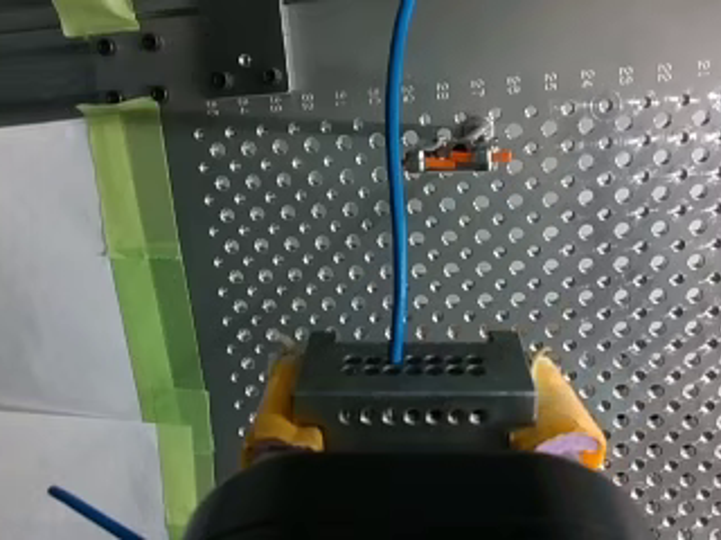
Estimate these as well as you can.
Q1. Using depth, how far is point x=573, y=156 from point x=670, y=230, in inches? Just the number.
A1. 2.8

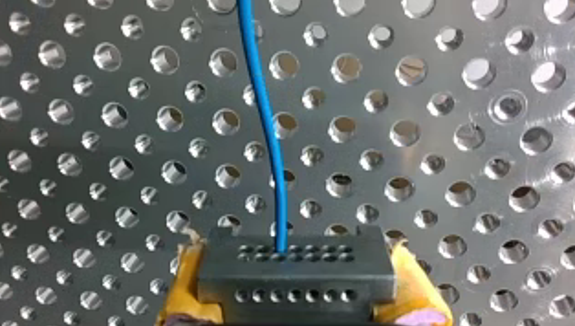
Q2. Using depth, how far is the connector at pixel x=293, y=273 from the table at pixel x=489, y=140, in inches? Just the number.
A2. 3.7

